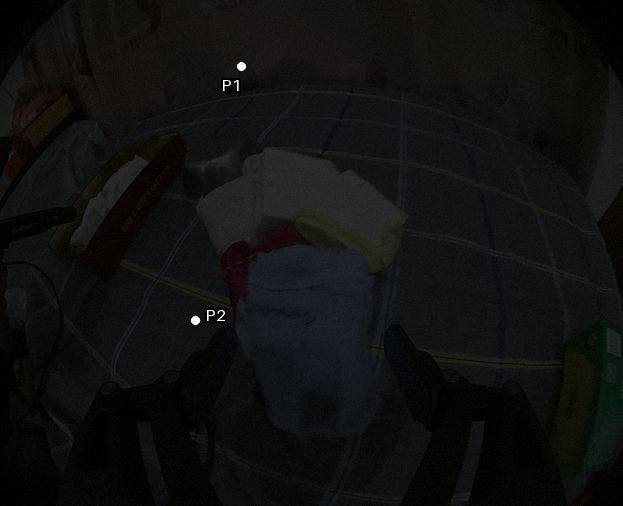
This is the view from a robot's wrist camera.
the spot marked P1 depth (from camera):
389 millimeters
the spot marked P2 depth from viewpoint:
175 millimeters
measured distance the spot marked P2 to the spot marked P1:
545 millimeters
